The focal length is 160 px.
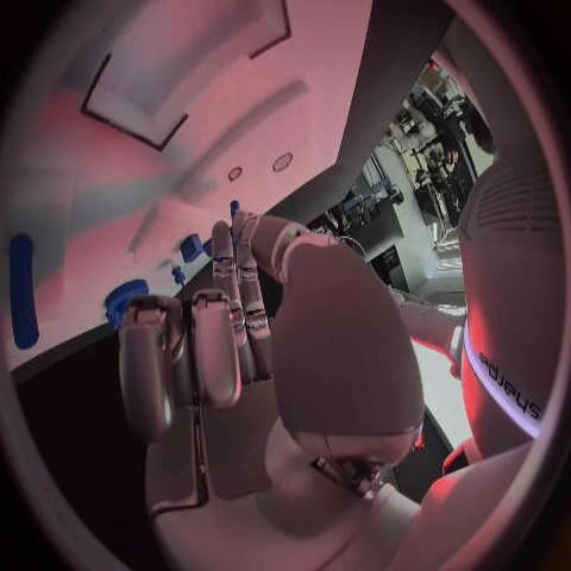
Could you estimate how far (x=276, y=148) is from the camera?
0.119 meters

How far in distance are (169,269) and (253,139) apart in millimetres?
177

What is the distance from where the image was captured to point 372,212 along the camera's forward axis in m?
1.256

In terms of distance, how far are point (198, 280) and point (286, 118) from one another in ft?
1.074

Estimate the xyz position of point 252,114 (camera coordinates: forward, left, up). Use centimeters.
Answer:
(7.8, 1.9, 8.5)

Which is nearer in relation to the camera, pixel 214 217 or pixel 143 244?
pixel 143 244

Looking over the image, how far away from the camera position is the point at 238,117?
0.075 metres

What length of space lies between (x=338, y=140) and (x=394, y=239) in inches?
55.65

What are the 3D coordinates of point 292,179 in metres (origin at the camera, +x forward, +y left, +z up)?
(0.192, -0.013, 0.110)

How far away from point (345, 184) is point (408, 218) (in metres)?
2.932

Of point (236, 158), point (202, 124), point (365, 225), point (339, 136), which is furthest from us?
point (365, 225)

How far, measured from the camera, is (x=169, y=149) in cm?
6.6

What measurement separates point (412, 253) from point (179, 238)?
341.2 cm

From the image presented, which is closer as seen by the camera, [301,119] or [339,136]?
[301,119]

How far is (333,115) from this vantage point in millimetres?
117

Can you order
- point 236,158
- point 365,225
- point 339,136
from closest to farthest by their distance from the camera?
point 236,158 → point 339,136 → point 365,225

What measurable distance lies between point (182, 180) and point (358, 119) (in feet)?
0.638

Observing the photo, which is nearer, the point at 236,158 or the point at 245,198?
the point at 236,158

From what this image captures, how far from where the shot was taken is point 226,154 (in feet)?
0.309

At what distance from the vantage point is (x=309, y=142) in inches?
5.46

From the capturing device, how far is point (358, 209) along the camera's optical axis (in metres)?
1.277

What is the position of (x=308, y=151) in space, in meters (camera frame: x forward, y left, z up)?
(0.153, -0.029, 0.117)

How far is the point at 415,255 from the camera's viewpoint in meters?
2.375
